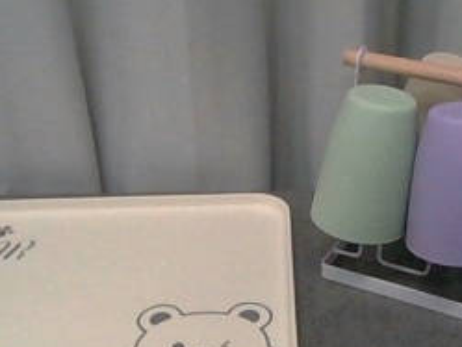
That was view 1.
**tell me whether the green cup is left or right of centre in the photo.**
right

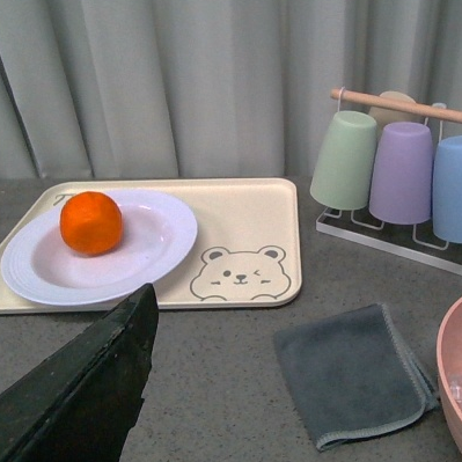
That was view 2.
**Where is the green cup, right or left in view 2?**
right

